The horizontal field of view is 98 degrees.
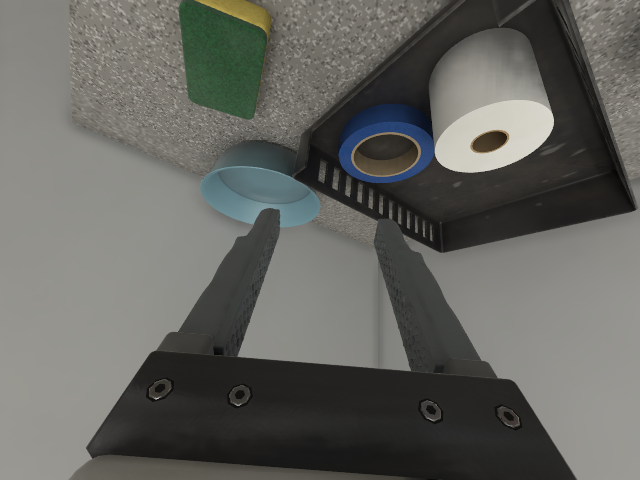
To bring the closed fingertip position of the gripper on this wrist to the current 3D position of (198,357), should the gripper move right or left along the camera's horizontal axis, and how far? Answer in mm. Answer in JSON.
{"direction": "left", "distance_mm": 31}

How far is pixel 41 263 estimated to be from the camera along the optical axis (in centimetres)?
31.7

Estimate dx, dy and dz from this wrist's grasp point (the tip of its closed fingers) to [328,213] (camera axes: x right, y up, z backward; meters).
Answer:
(0.012, 0.044, -0.383)

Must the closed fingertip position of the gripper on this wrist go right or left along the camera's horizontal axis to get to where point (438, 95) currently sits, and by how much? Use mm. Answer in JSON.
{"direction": "right", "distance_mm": 98}

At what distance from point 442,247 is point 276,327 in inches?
13.33

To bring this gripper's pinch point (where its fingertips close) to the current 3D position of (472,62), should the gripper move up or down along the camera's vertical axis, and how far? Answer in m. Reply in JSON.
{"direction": "up", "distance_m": 0.131}

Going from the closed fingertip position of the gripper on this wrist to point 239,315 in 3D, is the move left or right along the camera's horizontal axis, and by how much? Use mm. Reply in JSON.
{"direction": "left", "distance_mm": 31}

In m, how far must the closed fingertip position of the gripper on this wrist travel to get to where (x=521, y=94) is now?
0.168

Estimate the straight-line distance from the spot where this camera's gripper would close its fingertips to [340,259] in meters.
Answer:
0.463

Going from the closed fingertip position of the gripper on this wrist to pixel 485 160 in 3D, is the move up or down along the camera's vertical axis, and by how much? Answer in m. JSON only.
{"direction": "up", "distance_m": 0.064}

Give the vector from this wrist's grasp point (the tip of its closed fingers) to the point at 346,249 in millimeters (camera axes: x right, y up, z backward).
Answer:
(57, -30, -478)

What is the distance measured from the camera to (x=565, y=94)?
271 millimetres

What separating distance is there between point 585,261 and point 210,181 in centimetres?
55.3

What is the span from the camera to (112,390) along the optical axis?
329 millimetres

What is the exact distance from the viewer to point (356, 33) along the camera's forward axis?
0.238 meters

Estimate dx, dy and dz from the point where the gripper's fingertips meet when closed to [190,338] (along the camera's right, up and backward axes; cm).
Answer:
(-3.9, -3.4, 9.5)

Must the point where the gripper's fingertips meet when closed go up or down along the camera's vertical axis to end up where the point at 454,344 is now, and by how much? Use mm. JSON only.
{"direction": "down", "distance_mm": 39}

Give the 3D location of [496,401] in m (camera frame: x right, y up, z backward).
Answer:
(0.036, -0.033, -0.057)

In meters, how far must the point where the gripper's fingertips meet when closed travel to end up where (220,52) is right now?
0.181

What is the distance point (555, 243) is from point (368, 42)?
418mm
